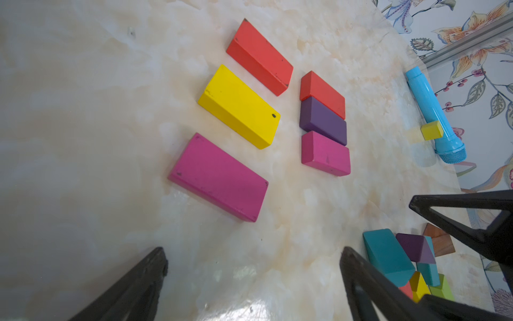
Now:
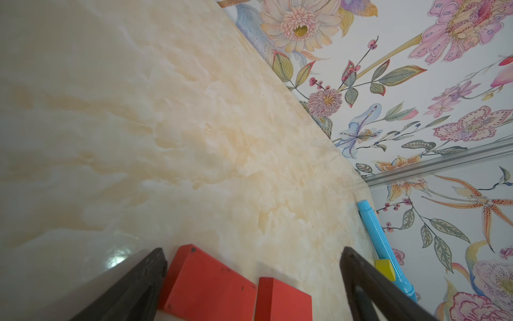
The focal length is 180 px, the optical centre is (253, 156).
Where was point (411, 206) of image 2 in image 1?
[483, 76]
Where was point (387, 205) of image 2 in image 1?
[449, 83]
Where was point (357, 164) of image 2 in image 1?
[413, 41]
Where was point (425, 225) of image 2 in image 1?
[498, 93]
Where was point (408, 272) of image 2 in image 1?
[465, 146]
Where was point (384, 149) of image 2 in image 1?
[451, 7]
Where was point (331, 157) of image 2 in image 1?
[375, 23]
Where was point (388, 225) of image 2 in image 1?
[447, 105]
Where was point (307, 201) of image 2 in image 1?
[343, 48]
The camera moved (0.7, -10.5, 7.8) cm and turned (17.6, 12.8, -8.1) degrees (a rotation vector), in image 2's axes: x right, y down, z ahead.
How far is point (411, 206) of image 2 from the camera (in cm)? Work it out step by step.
In image 1: (483, 76)
Lens distortion: small, but non-square pixels can throw off triangulation
Depth ≈ 63.6 cm
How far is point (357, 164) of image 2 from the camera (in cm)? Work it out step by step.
In image 1: (413, 41)
Lens distortion: small, but non-square pixels can throw off triangulation
Depth ≈ 67.3 cm
